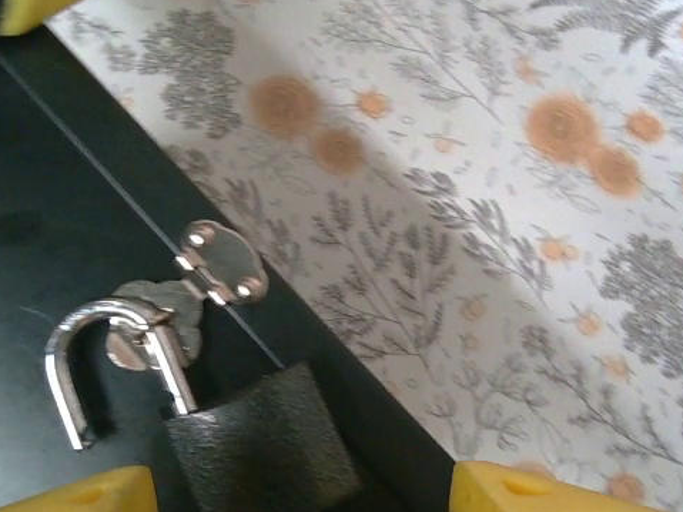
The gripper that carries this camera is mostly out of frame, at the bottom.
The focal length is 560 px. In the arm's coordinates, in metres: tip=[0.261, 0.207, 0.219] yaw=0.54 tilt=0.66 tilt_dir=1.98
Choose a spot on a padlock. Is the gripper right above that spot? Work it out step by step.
Padlock: at (254, 452)
Spot straight below the gripper: (298, 480)
Offset right in the picture ≈ -0.009 m
Offset up in the picture ≈ 0.005 m
Picture right, in the arm's axes = (cos(yaw), sin(yaw)) = (cos(0.54), sin(0.54)) = (0.858, 0.514)
Picture up, in the arm's axes = (-sin(yaw), cos(yaw)) = (-0.514, 0.858)
Move = offset right · picture right + offset up · picture up = -0.009 · (0.858, 0.514) + 0.005 · (-0.514, 0.858) = (-0.010, 0.000) m
New position = tip + move = (0.261, 0.207) + (-0.010, 0.000) = (0.251, 0.207) m
Distance to move = √((-0.010)² + 0.000²) = 0.010 m
Lined up (within 0.02 m)? 0.010 < 0.02, so yes
